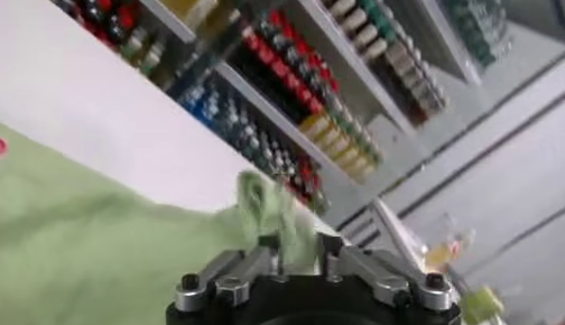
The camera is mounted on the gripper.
The point at <150, 187> is less than 0.5 metres from camera, true? Return a boolean.
True

Where along the depth axis is the point at <333, 214>, counting from the camera? Answer in m. Reply in plain English.
Around 1.8 metres.

Which would the camera see as farther away: the point at <200, 130> or the point at <463, 185>? Reply in plain English.
The point at <463, 185> is further away.

Verify: the point at <400, 182> has smaller depth from the camera than the spot at <65, 260>. Return a boolean.
False

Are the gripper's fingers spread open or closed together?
They look open, with a gap between them.

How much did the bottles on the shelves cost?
Can't tell from the photo.

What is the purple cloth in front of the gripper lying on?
The cloth is light green, not purple, and it is lying on a white surface.

